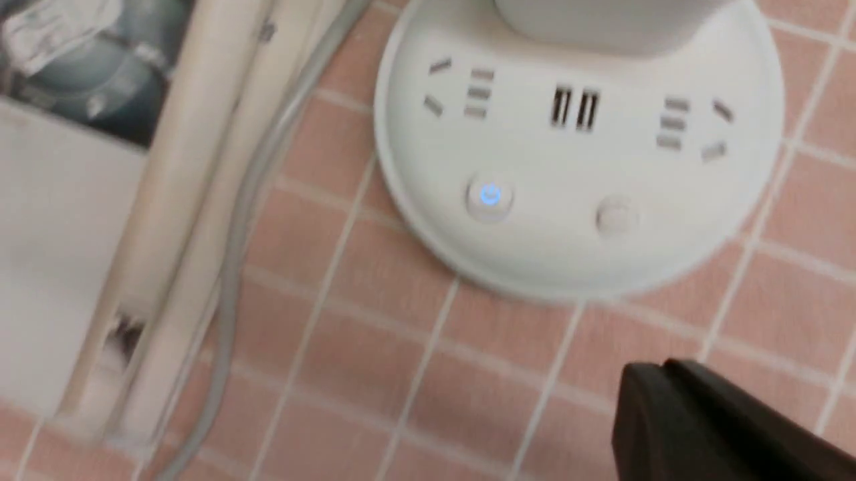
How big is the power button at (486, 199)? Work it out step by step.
Actual size ≈ 1.5 cm
Opposite edges: (467, 196), (512, 203)
Apparent size = √((512 − 467)² + (203 − 196)²) = 46 px
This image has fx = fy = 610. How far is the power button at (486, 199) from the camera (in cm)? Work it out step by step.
Depth = focal length × actual size ÷ apparent size = 610 × 1.5 ÷ 46 = 19.9 cm
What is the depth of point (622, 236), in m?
0.201
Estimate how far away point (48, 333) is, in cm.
21.4
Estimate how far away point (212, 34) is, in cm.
21.0
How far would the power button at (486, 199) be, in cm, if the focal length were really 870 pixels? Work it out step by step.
Depth = focal length × actual size ÷ apparent size = 870 × 1.5 ÷ 46 = 28.4 cm
